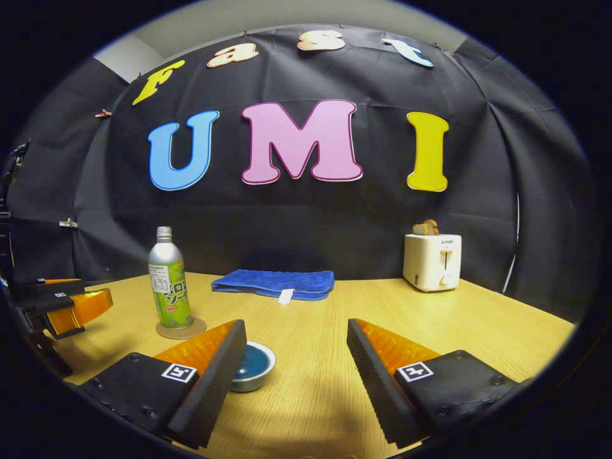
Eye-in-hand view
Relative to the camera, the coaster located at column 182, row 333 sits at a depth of 25.3 centimeters.
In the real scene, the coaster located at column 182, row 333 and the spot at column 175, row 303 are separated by 6.3 centimeters, point to point.
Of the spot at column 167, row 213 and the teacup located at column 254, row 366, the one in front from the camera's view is the teacup located at column 254, row 366.
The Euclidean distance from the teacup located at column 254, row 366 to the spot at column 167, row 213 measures 74.7 centimeters.
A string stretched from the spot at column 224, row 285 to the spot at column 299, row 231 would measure 30.5 centimeters.
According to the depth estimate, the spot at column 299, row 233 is 65.5 centimeters from the camera.
